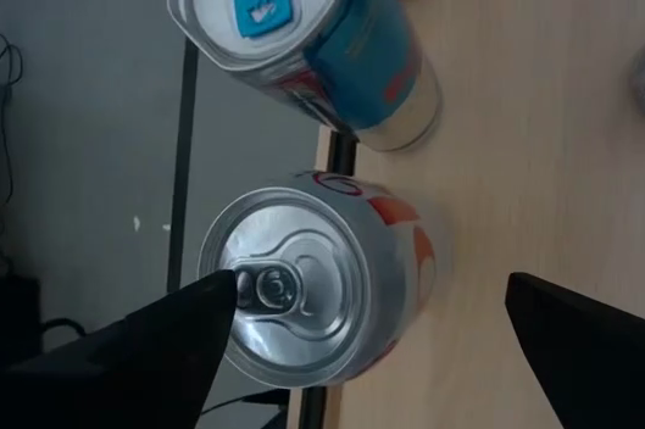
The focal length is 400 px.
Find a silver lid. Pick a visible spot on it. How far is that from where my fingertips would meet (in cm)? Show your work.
Where the fingertips would meet: at (377, 291), depth ≈ 11.0 cm
Silver lid: at (279, 238), depth ≈ 9.7 cm
Ahead = object depth - fingertip depth = 9.7 - 11.0 = -1.3 cm
Right of the fingertips ≈ -2.5 cm
Down from the fingertips ≈ -1.5 cm
Straight-line distance = √(ahead² + right² + down²) = √((-1.3)² + (-2.5)² + (-1.5)²) = 3.2 cm
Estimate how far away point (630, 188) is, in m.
0.169
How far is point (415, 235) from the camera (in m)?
0.111
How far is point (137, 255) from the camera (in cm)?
161.5
